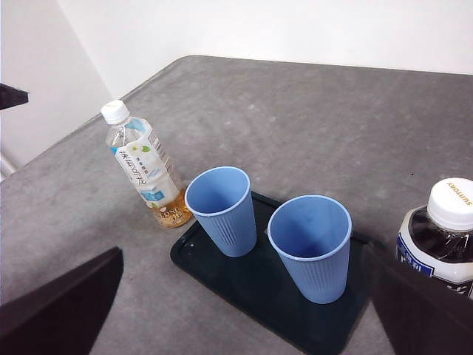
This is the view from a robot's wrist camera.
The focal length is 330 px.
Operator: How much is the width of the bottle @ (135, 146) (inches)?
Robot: About 2.2 in
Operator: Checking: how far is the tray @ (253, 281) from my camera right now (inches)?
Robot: About 16.5 in
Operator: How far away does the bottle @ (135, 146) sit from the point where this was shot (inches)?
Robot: About 16.2 in
